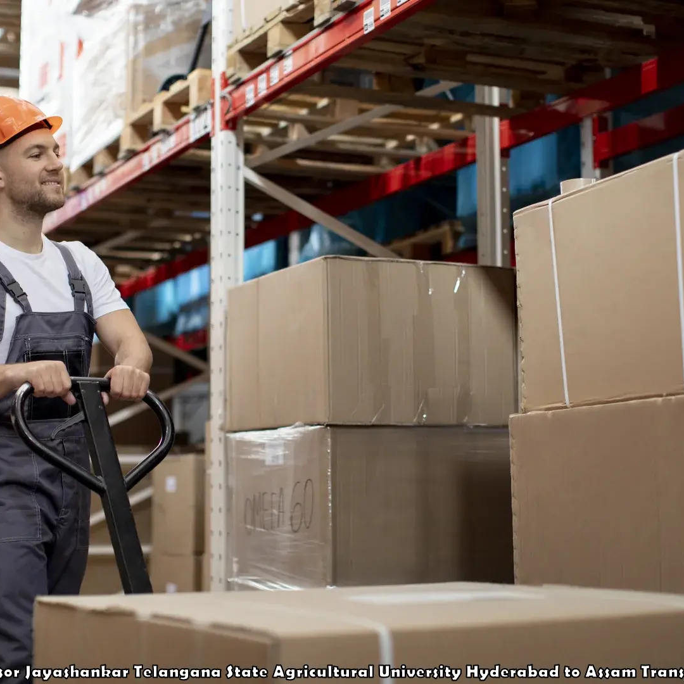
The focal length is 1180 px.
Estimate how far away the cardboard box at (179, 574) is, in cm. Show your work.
Edge pixels: (149, 571), (202, 571)
Physical size ≈ 25.6 cm
Size in the image = 202 − 149 = 53 px
Distance = focal length × physical size / size in the image = 1180 × 25.6 / 53 = 570.0 cm
